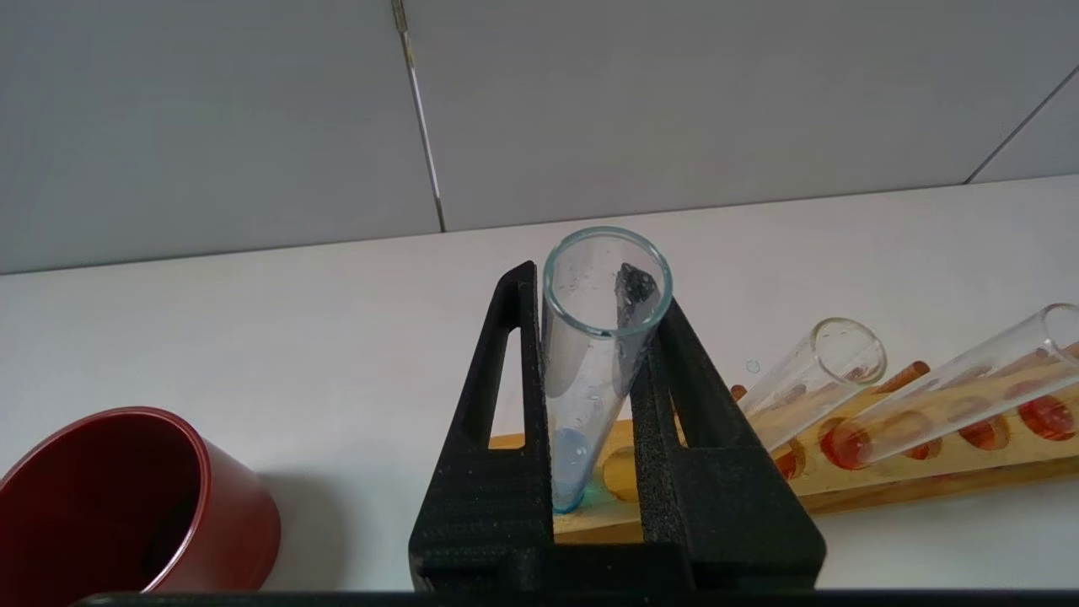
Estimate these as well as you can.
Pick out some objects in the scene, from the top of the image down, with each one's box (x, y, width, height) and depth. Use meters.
1. wooden test tube rack: [490, 363, 589, 180]; 0.221 m
2. red cup: [0, 407, 280, 200]; 0.258 m

